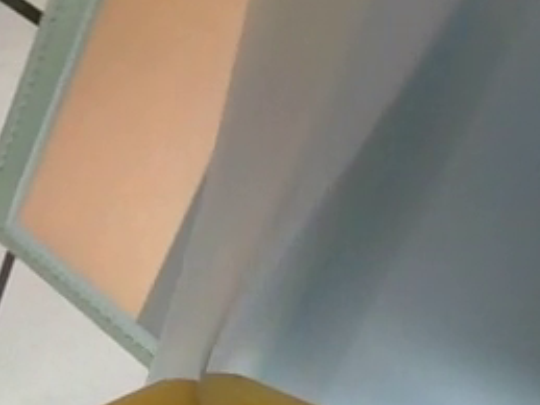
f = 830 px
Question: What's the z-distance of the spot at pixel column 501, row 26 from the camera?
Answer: 0.124 m

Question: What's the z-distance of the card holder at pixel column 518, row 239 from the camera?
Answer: 0.127 m

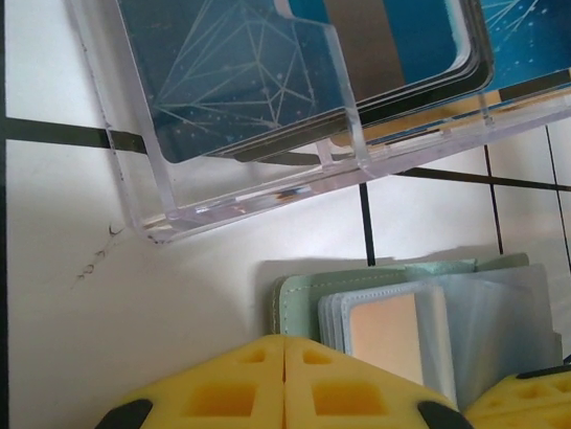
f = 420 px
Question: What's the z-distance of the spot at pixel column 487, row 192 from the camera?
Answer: 0.196 m

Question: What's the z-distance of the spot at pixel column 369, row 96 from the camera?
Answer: 0.065 m

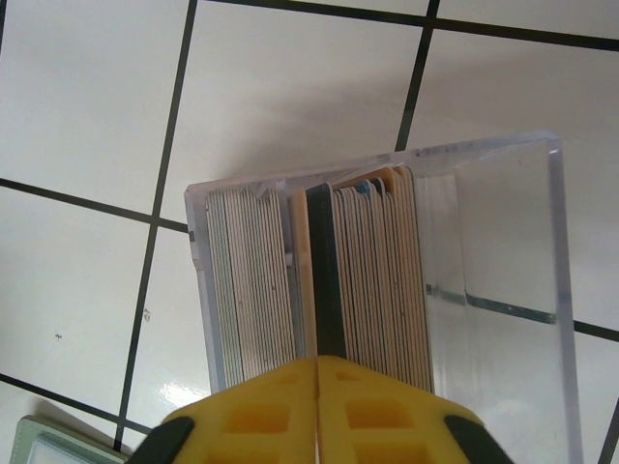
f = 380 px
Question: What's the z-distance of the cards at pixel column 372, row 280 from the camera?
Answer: 0.090 m

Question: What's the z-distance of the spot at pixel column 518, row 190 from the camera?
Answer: 0.142 m

